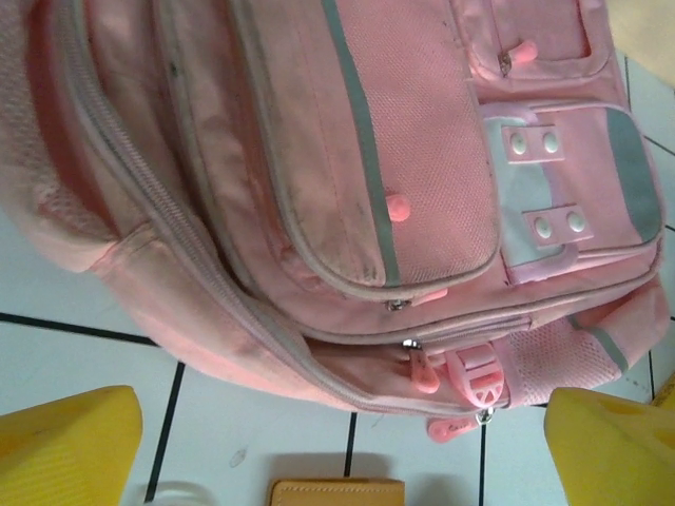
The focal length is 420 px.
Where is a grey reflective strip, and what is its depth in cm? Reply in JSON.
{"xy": [631, 160], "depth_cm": 32.4}
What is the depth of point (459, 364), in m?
0.24
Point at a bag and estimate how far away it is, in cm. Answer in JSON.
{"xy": [385, 206], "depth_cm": 20.4}
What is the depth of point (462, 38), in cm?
26.6
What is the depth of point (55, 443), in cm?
6.7
